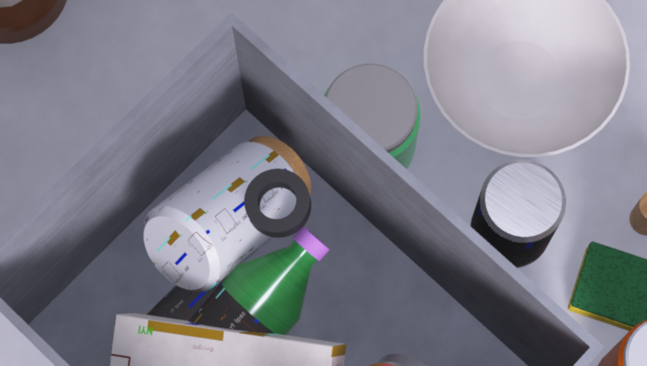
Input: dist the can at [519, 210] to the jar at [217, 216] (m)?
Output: 0.26 m
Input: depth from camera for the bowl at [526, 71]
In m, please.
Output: 1.50 m
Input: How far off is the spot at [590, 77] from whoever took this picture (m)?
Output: 1.48 m
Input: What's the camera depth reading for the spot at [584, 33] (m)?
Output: 1.49 m
